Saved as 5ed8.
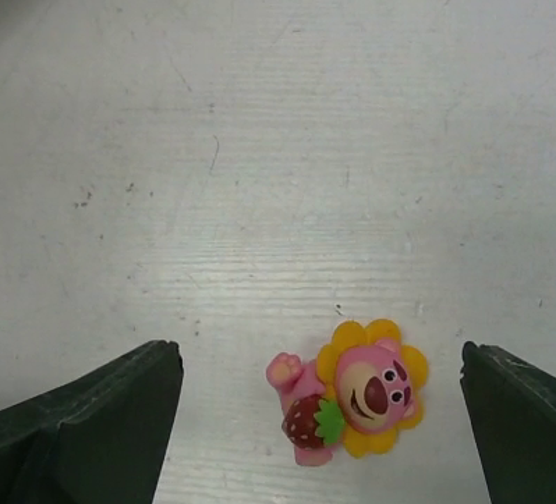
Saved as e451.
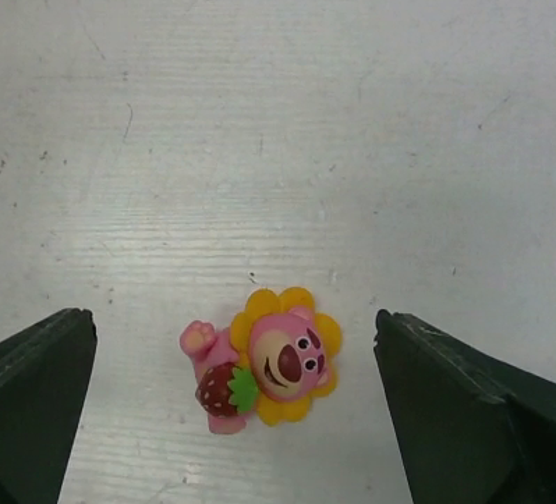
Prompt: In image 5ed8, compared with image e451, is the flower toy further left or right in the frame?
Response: Right

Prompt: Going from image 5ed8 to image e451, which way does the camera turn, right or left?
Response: Right

